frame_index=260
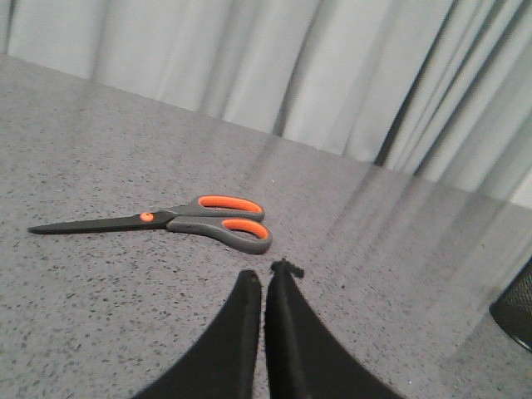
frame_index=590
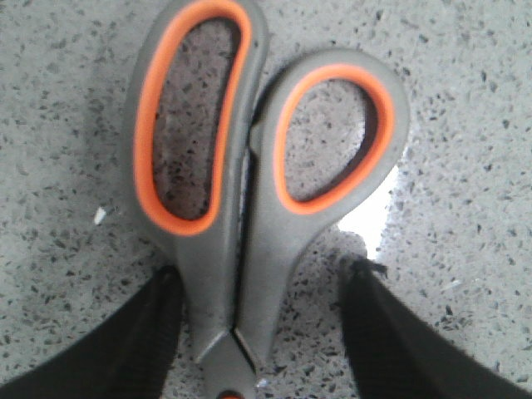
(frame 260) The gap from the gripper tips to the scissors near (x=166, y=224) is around 23 centimetres.
